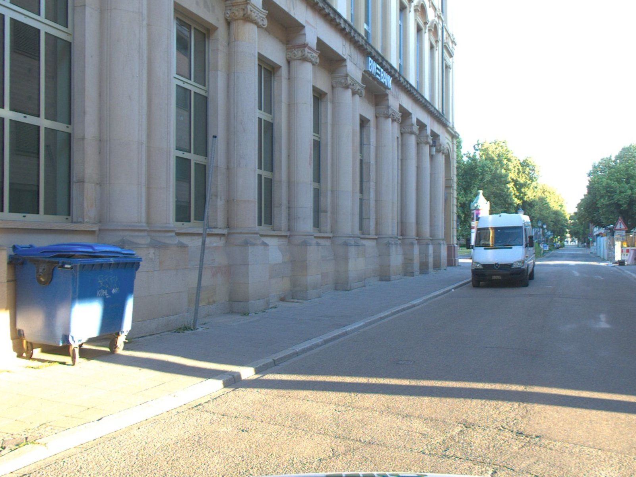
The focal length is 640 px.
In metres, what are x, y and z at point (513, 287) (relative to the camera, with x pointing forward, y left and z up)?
(21.28, -6.54, -1.55)

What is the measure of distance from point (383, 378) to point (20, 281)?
4.46 m

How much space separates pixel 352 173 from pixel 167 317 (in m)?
9.76

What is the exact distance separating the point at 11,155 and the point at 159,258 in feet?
8.26

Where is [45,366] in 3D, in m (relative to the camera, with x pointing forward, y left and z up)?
(7.68, 3.20, -1.44)

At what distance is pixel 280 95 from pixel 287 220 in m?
2.91

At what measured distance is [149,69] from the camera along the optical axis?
10.2 meters

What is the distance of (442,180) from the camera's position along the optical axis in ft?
104

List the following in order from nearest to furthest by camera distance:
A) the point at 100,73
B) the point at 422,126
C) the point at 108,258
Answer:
the point at 108,258 < the point at 100,73 < the point at 422,126

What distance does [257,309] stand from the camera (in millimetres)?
12888

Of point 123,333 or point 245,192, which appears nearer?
point 123,333

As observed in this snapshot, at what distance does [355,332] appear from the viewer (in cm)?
1159

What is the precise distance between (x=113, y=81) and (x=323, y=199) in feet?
31.1

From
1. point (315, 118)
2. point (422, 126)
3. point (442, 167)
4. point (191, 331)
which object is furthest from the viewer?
point (442, 167)

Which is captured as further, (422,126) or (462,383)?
(422,126)

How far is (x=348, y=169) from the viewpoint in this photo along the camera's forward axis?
18.5 meters

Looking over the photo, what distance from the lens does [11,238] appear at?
8019 millimetres

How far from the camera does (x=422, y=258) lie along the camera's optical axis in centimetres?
2850

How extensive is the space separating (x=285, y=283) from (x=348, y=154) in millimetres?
5012

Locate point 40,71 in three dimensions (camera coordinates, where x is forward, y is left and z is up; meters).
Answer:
(8.84, 3.76, 2.16)

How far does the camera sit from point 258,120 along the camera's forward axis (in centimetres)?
1327

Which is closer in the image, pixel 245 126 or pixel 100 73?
pixel 100 73

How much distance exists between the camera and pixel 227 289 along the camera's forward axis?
1271 cm
